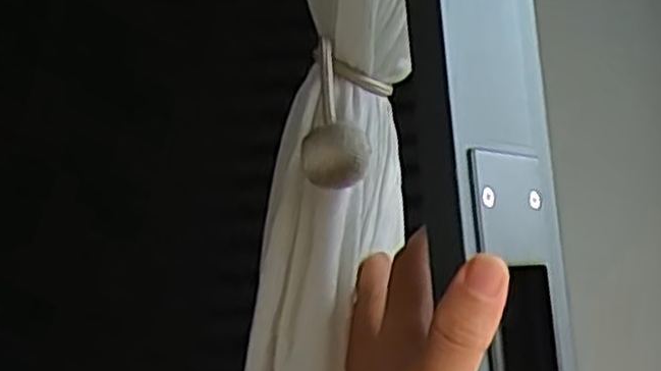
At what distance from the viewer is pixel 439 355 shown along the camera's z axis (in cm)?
26.4

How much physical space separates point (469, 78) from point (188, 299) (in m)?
0.508

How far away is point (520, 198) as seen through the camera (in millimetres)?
306

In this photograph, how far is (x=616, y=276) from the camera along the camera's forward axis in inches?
30.71

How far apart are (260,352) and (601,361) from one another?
0.497m

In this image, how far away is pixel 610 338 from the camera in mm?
780

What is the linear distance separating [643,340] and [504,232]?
0.557m

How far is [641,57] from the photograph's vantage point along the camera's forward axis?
2.494 ft

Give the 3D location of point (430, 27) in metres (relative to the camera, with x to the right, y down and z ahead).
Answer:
(0.036, -0.058, 0.294)

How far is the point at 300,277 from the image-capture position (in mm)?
395

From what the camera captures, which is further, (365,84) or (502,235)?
(365,84)

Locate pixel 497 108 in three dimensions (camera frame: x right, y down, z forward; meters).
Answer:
(0.064, -0.029, 0.307)

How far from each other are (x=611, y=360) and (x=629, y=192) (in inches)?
6.58

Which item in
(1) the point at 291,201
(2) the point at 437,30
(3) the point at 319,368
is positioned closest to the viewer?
(2) the point at 437,30

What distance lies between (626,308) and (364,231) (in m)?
0.473

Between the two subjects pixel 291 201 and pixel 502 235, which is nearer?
pixel 502 235

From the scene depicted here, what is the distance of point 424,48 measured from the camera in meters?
0.297

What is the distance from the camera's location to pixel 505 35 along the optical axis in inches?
12.60

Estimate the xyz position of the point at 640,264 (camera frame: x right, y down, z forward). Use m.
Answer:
(0.305, 0.078, 0.779)

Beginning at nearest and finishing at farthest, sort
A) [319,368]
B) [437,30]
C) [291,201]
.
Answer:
[437,30] < [319,368] < [291,201]

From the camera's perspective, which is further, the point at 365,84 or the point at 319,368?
the point at 365,84

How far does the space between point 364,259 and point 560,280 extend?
0.363 feet

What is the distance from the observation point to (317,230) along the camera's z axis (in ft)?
1.298
